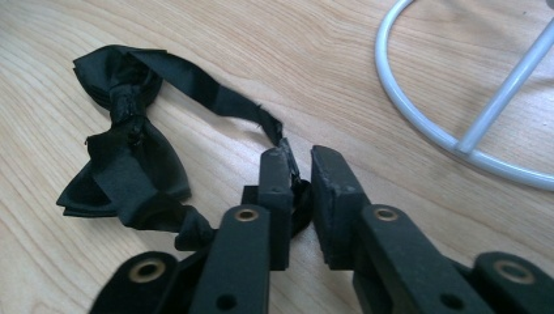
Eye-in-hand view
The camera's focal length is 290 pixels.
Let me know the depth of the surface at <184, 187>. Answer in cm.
about 11.7 centimetres
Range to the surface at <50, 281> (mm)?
about 109 millimetres
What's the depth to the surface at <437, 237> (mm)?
about 98 millimetres
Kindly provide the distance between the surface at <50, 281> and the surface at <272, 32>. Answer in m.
about 0.156 metres
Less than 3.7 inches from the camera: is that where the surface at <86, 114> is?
no
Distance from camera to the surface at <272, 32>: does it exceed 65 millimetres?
yes
